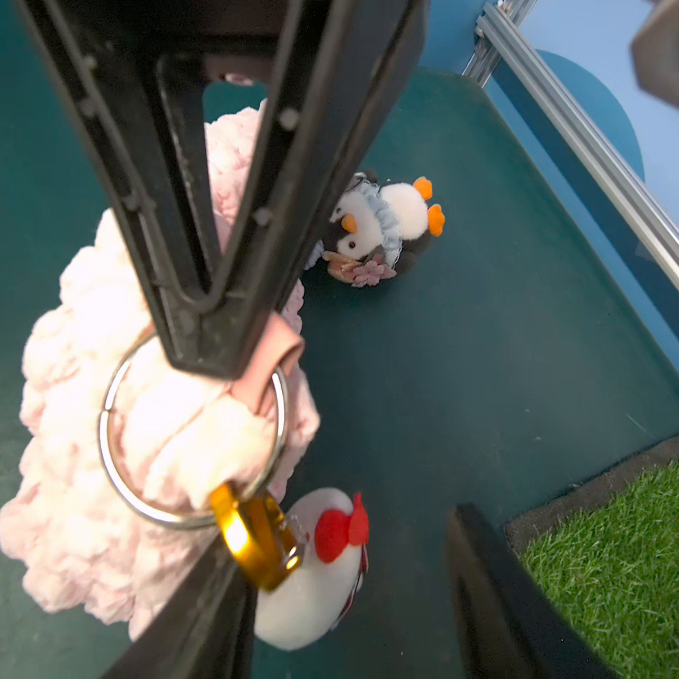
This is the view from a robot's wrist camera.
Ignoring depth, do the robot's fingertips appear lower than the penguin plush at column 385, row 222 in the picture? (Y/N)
Y
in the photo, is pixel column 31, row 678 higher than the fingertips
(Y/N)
N
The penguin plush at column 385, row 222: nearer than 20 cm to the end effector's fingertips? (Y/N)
N
